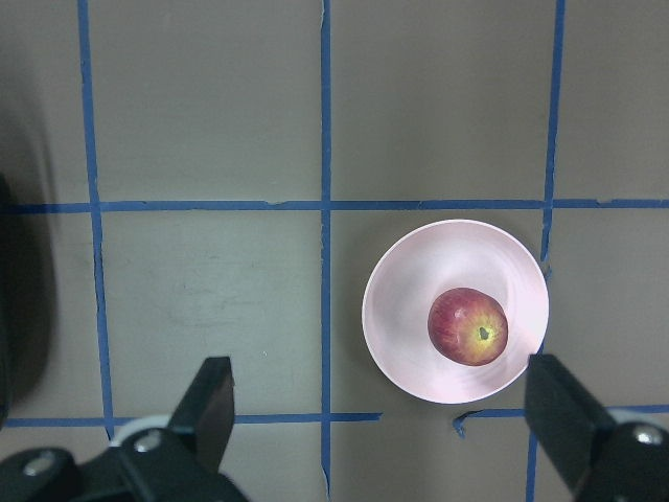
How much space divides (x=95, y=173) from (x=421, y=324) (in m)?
0.375

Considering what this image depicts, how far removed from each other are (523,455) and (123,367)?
459 mm

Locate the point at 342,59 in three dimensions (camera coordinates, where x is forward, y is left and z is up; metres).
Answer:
(0.494, 0.001, 0.192)

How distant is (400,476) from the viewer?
0.560 metres

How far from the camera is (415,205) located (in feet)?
1.701

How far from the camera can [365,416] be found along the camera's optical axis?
548 mm

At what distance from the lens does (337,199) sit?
0.513 meters

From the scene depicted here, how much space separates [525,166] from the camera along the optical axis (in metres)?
0.518

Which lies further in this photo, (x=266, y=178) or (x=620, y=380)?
(x=620, y=380)

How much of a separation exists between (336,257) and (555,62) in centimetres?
30.5

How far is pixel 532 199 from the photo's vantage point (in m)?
0.524

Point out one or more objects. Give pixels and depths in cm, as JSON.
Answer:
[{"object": "apple", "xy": [469, 327], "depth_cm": 46.5}, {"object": "plate", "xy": [413, 315], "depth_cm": 52.9}]

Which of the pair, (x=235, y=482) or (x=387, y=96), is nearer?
(x=387, y=96)

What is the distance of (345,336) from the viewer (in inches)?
21.02

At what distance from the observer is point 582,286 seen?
0.539 meters

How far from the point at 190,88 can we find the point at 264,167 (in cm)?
10.7

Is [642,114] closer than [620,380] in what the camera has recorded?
Yes

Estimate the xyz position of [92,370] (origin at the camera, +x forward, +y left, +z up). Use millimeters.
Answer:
(525, 270, -131)
